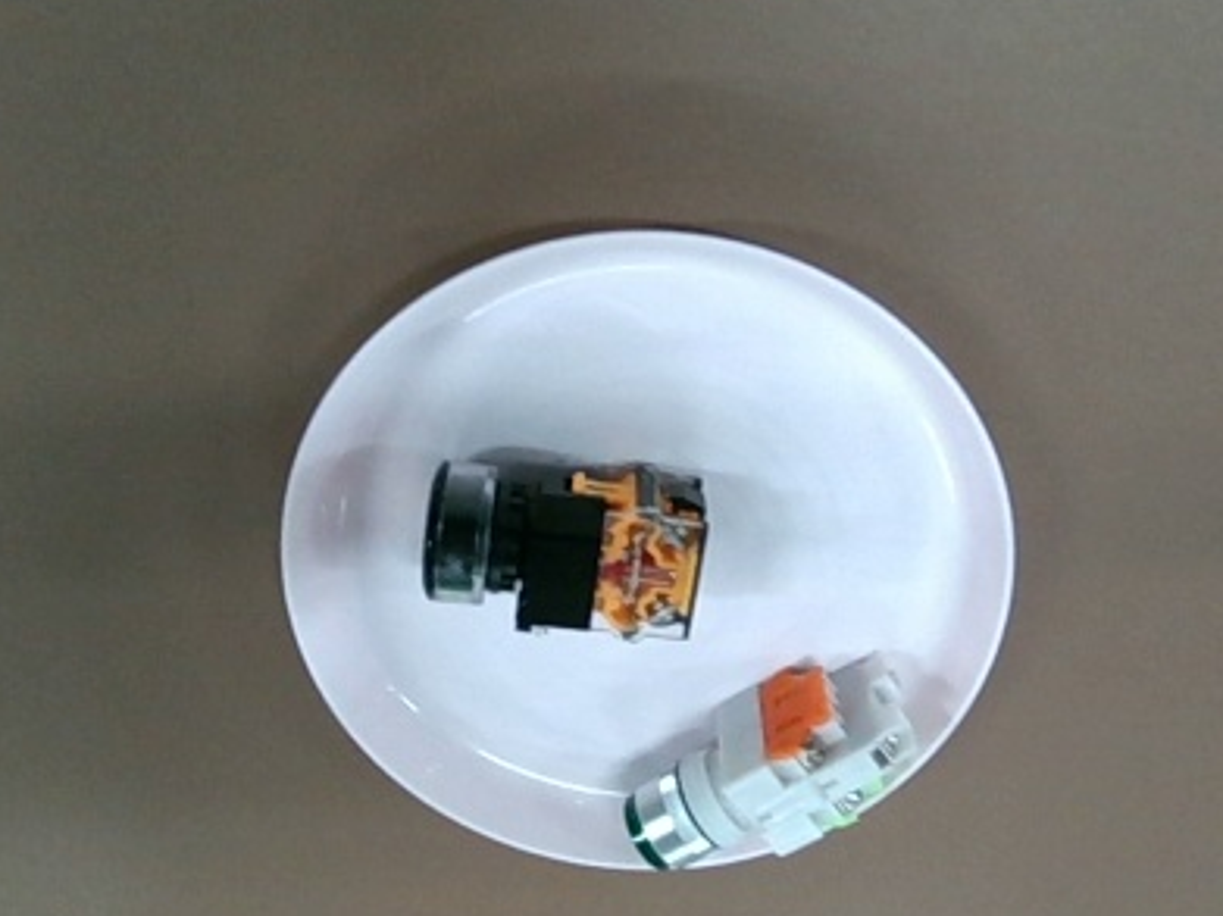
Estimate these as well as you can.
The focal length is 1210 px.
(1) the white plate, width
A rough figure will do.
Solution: 0.18 m.
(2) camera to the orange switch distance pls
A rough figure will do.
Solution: 0.29 m.
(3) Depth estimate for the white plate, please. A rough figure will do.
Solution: 0.31 m.
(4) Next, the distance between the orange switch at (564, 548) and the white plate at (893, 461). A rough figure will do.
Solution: 0.09 m.
